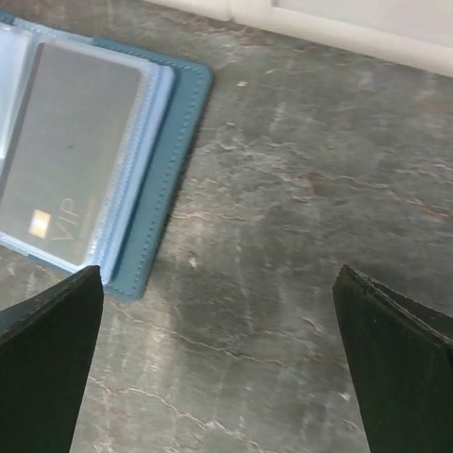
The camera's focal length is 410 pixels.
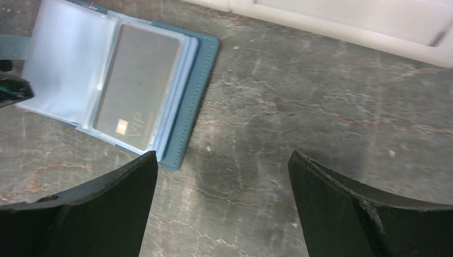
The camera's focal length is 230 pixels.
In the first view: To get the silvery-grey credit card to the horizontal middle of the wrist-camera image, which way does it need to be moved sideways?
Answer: Right
